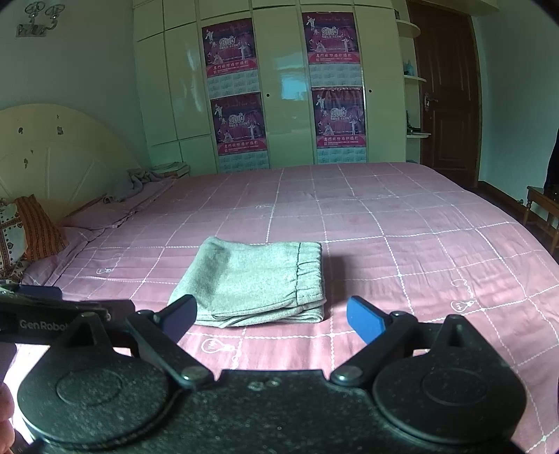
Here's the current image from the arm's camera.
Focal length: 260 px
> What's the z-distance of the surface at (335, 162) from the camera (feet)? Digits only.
6
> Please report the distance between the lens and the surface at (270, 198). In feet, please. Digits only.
3
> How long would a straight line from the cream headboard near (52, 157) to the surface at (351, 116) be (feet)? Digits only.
6
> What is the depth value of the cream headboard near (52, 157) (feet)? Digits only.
3
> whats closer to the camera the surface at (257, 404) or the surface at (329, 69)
surface at (257, 404)
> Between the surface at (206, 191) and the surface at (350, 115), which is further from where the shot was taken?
surface at (350, 115)
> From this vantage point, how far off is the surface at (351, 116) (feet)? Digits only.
6
